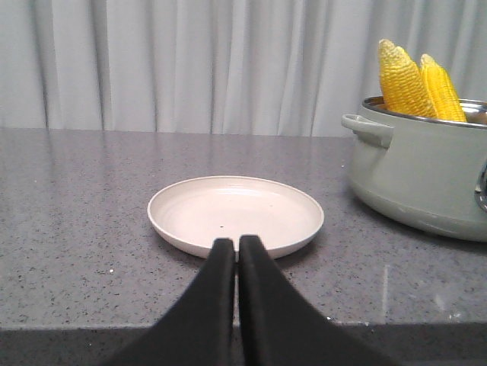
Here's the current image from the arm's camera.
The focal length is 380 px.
how far till the fingertips are even with the pot @ x=418, y=168
(Unit: cm) Answer: 26.8
In the left-right direction, how far is the pot @ x=418, y=168 from the fingers, in cm? Positive means right. Answer: 19.9
Along the gripper's pointing direction, how far is the fingertip plane from the corn @ x=405, y=93, in cm? Answer: 31.5
Along the tool's pointing axis, how far past the tip is the cream plate @ x=195, y=211, in cm? Answer: 29.1
